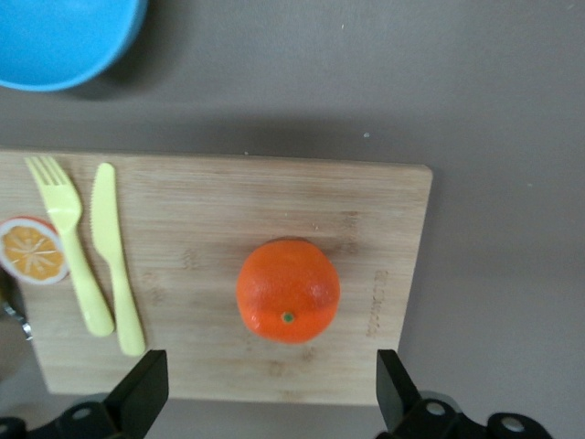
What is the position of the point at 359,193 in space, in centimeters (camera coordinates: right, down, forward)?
(4.7, -2.2, 26.0)

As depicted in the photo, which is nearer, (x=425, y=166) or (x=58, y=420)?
(x=58, y=420)

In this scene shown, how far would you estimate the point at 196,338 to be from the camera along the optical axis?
31.3 centimetres

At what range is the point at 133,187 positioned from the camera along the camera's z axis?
0.258 metres

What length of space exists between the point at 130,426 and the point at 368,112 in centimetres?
22.5

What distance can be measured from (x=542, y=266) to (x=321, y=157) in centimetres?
21.3

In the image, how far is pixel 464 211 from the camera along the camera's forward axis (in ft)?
0.917

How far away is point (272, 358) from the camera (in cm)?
32.2

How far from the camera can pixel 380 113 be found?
0.822ft

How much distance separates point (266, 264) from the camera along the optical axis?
24.1 cm

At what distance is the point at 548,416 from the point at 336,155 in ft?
1.192

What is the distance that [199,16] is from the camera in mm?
226

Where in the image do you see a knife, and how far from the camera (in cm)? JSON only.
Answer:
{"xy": [114, 256], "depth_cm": 27.6}

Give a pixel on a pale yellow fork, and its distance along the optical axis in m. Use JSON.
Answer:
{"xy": [65, 238], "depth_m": 0.265}

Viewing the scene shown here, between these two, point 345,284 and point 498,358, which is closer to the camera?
point 345,284

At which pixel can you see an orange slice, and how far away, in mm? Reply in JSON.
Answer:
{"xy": [32, 251], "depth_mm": 274}

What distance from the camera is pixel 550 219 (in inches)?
11.13

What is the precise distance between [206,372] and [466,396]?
10.37 inches

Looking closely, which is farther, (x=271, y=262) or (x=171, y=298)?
(x=171, y=298)

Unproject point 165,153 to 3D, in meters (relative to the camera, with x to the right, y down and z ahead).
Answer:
(-0.095, -0.051, 0.258)
